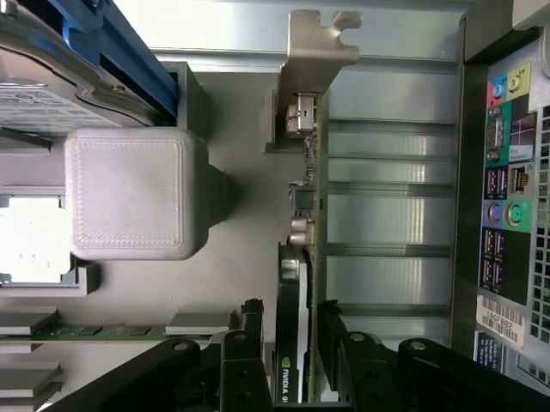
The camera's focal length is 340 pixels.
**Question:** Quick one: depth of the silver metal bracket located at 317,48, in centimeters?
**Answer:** ~9.0 cm.

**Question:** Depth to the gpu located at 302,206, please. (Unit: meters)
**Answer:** ~0.139 m.

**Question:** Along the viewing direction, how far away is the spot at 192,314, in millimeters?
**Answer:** ~210 mm.

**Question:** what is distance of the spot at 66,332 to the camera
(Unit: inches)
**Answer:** ~7.7 in.

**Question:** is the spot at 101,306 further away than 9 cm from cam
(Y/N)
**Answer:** Y.

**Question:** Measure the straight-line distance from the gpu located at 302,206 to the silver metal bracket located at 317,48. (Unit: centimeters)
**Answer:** ~6.5 cm.

